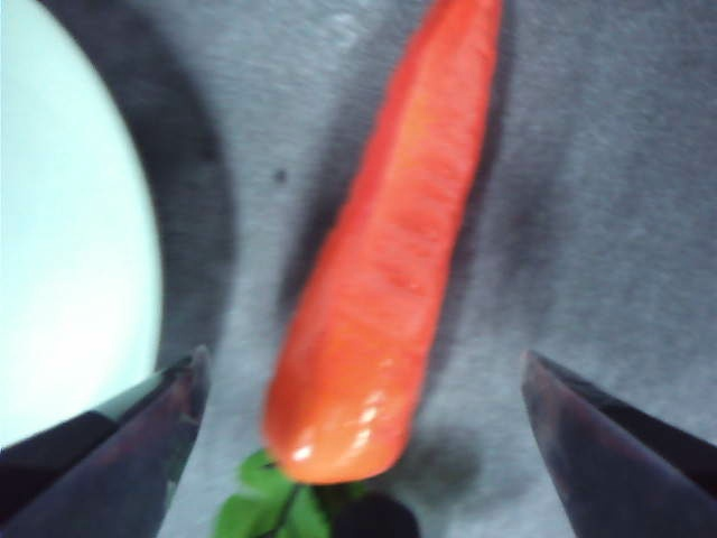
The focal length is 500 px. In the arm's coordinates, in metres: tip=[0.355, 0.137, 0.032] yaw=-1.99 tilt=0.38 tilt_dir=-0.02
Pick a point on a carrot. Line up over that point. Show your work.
Carrot: at (387, 270)
Where the gripper would land: (366, 365)
Gap right in the image ≈ 0.006 m
Gap up in the image ≈ 0.026 m
Image right, in the arm's axes = (cos(yaw), sin(yaw)) = (cos(-1.99), sin(-1.99)) = (-0.407, -0.913)
Image up, in the arm's axes = (-sin(yaw), cos(yaw)) = (0.913, -0.407)
Move = gap right · image right + gap up · image up = 0.006 · (-0.407, -0.913) + 0.026 · (0.913, -0.407) = (0.021, -0.016) m
Goal = tip + move = (0.355, 0.137) + (0.021, -0.016) = (0.376, 0.121) m
Distance to move = √(0.021² + (-0.016)²) = 0.026 m
Already lined up (within 0.02 m)? 0.026 ≥ 0.02, so no
